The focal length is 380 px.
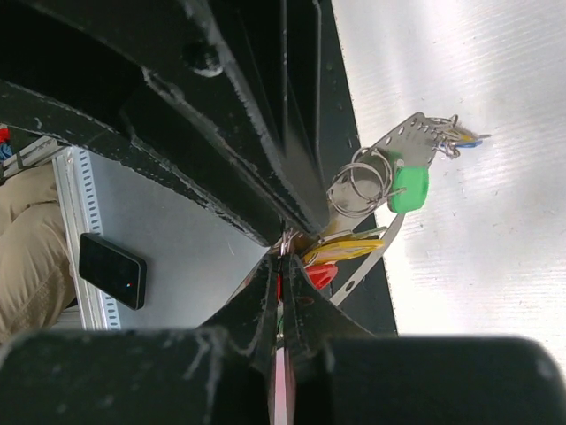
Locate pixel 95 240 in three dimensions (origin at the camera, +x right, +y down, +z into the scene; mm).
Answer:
(-300, 45, 610)

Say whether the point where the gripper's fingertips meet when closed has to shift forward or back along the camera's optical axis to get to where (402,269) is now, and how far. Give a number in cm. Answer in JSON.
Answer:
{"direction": "forward", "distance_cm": 20.3}

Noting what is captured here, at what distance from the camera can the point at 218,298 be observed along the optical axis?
0.49 metres

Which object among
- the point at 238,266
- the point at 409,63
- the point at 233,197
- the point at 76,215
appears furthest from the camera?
the point at 76,215

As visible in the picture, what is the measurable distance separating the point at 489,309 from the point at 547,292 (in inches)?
1.75

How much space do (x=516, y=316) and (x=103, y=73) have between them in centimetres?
33.6

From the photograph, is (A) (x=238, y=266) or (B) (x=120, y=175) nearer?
(A) (x=238, y=266)

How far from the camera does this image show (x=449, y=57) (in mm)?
315

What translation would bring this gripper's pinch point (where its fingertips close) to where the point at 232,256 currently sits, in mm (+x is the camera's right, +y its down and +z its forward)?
(-62, 35, 319)

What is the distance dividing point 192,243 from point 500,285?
14.05 inches

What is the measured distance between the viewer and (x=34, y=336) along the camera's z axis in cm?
3.3

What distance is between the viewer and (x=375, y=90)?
35.2 cm

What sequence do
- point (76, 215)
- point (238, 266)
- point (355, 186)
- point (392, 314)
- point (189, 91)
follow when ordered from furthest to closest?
point (76, 215) > point (238, 266) > point (392, 314) > point (355, 186) > point (189, 91)

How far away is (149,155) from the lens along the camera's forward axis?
0.346 feet

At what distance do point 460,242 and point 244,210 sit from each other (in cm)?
25.3

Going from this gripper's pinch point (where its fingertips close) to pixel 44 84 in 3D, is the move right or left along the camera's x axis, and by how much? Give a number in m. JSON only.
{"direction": "left", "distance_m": 0.050}

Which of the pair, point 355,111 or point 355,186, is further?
point 355,111

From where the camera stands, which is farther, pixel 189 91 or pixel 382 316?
pixel 382 316

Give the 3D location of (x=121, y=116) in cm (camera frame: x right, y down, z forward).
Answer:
(-4.0, -2.4, 9.4)

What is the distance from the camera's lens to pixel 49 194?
709 millimetres

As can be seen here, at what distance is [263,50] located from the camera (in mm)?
95

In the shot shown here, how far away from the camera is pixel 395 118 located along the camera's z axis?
1.128ft

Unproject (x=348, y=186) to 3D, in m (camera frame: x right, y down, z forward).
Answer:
(0.029, -0.012, 0.172)

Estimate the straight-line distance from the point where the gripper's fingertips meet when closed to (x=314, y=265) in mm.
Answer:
21

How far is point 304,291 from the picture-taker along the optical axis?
10.2cm

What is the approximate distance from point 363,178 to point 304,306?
3.75 inches

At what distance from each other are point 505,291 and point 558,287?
36mm
